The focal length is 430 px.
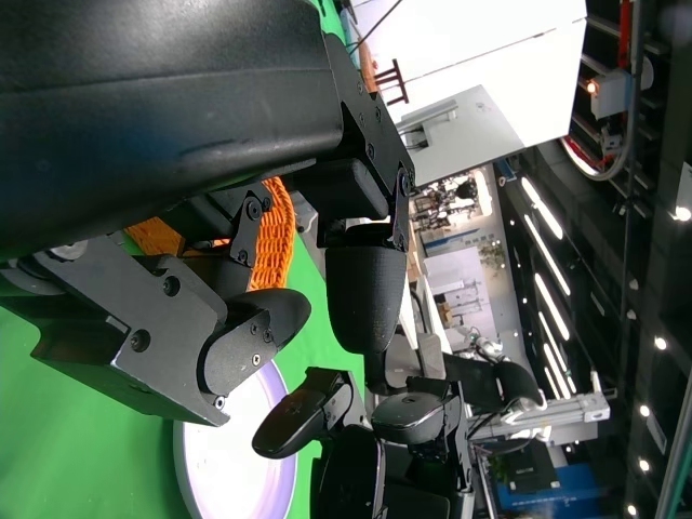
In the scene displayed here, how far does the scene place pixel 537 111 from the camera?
2.19 m

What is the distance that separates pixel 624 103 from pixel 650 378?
3.08m

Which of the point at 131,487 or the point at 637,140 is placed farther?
the point at 637,140

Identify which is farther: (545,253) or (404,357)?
(545,253)

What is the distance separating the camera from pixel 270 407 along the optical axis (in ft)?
1.64

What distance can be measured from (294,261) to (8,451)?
1.621 feet

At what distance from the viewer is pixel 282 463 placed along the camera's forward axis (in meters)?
0.48

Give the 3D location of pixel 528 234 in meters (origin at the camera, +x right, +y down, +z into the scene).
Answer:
(2.256, -0.336, 5.459)

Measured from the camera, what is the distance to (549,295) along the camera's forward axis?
567.1 centimetres

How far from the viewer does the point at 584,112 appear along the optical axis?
489.0 cm

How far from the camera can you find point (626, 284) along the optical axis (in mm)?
4823

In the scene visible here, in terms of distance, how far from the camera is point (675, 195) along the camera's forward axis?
376.0 cm

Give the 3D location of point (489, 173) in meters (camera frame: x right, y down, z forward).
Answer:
(1.596, -1.018, 4.976)

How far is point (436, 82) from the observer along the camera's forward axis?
1.99 m

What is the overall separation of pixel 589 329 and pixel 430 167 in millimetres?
5426

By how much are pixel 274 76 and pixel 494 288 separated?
568.7 centimetres

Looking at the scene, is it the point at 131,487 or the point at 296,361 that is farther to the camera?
the point at 296,361
